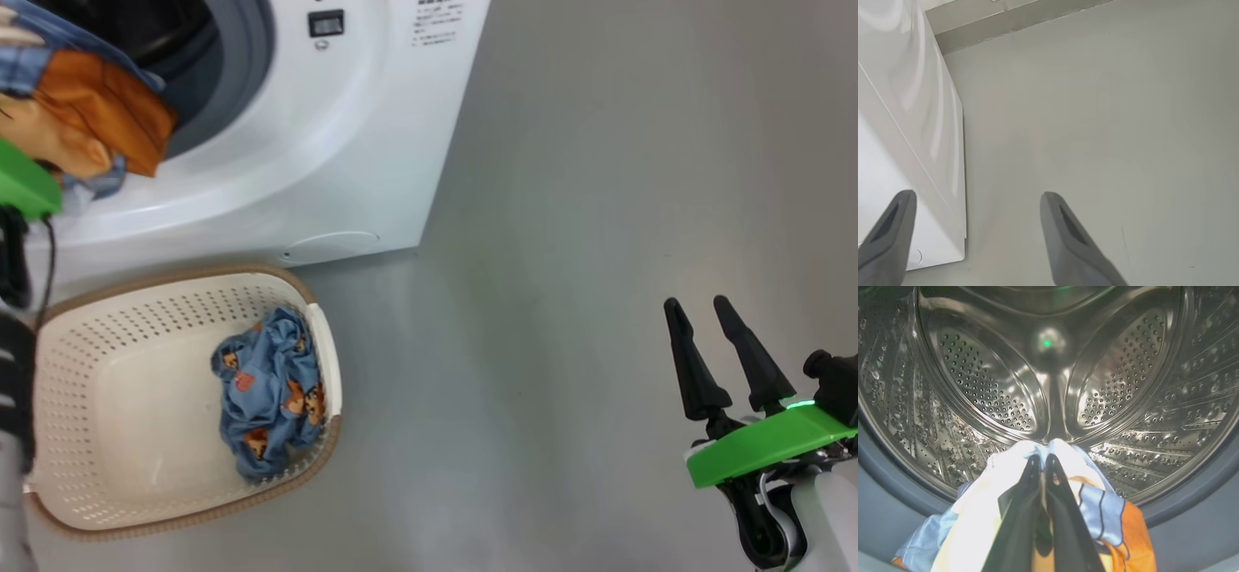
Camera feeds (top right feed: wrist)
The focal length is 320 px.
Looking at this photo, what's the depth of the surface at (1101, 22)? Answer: 92.3 centimeters
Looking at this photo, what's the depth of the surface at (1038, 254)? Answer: 47.0 centimeters
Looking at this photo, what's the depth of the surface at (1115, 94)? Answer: 69.8 centimeters
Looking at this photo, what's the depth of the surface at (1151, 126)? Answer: 61.8 centimeters
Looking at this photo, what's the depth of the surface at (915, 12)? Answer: 50.0 centimeters
